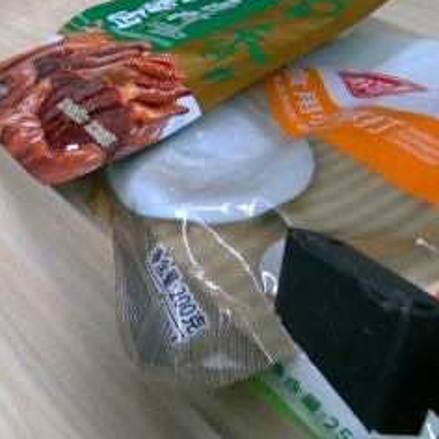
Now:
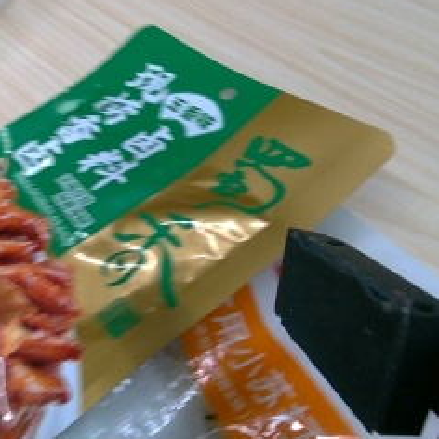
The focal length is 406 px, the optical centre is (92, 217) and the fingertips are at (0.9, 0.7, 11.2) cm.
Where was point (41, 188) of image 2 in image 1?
[135, 31]
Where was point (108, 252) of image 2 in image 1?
[202, 48]
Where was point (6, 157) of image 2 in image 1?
[102, 19]
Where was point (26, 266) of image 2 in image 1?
[135, 59]
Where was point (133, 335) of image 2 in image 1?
[233, 78]
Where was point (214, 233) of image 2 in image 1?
[292, 29]
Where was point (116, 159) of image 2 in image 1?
[197, 13]
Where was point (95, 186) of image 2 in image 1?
[184, 23]
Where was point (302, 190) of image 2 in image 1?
[359, 1]
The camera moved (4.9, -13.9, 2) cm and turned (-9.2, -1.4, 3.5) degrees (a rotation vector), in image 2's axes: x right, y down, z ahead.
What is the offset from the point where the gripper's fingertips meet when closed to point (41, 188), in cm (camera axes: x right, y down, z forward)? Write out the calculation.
Match in image 1: (135, 31)
Lens distortion: small
Without the rotation = (135, 31) rotated by (9.2, 1.4, -3.5) degrees = (135, -59)
Disparity in y = -59 - 188 = -247 px
Pixels from centre = -59 - 217 = -276 px
Depth = (focal length * move down - pixels from centre * move ahead) / disparity = (406 * (-13.9) - (-276) * 2) / (-247) = (-5643.4 - (-552)) / (-247) = -5091.4 / (-247) = 20.6 cm
Right of the camera = (x - centre x) * depth / focal length = (41 - 92) * 20.6 / 406 = -2.6 cm
Down from the camera = (y - centre y) * depth / focal length = (188 - 217) * 20.6 / 406 = -1.5 cm
Offset = (right, down, depth) - fingertips = (-2.6, -1.5, 20.6) - (0.9, 0.7, 11.2) = (-3.5, -2.2, 9.4) cm
Between the fingers? no
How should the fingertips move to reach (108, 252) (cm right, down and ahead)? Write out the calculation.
Match in image 1: (202, 48)
Lens distortion: small
Without the rotation = (202, 48) rotated by (9.2, 1.4, -3.5) degrees = (209, -44)
Disparity in y = -44 - 252 = -296 px
Pixels from centre = -44 - 217 = -261 px
Depth = (focal length * move down - pixels from centre * move ahead) / disparity = (406 * (-13.9) - (-261) * 2) / (-296) = (-5643.4 - (-522)) / (-296) = -5121.4 / (-296) = 17.3 cm
Right of the camera = (x - centre x) * depth / focal length = (108 - 92) * 17.3 / 406 = 0.7 cm
Down from the camera = (y - centre y) * depth / focal length = (252 - 217) * 17.3 / 406 = 1.5 cm
Offset = (right, down, depth) - fingertips = (0.7, 1.5, 17.3) - (0.9, 0.7, 11.2) = (-0.2, 0.8, 6.1) cm
Between the fingers? no
